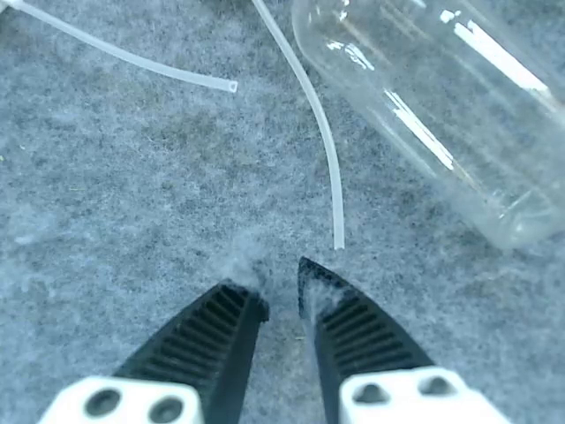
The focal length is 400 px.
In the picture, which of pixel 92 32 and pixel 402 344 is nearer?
pixel 402 344

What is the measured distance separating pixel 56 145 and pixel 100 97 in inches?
0.88

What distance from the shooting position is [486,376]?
125 mm

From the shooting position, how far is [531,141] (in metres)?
0.119

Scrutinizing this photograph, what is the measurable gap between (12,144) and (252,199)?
0.088 metres

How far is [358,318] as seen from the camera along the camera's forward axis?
99 millimetres

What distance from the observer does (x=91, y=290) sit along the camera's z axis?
5.33 inches

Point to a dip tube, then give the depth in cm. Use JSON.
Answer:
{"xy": [320, 115], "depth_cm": 13.3}

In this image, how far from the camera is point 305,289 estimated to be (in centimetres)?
11.2

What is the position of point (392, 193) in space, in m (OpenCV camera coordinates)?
(0.036, -0.005, 0.130)

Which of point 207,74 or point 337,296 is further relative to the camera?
point 207,74

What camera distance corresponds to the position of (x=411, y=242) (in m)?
0.129

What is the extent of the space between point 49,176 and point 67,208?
13 millimetres

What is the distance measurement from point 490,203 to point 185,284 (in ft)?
0.329

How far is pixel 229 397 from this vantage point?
0.091 meters

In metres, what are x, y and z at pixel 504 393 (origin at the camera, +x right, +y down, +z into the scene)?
(0.069, 0.057, 0.125)

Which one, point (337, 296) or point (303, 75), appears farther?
point (303, 75)

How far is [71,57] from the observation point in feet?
0.464
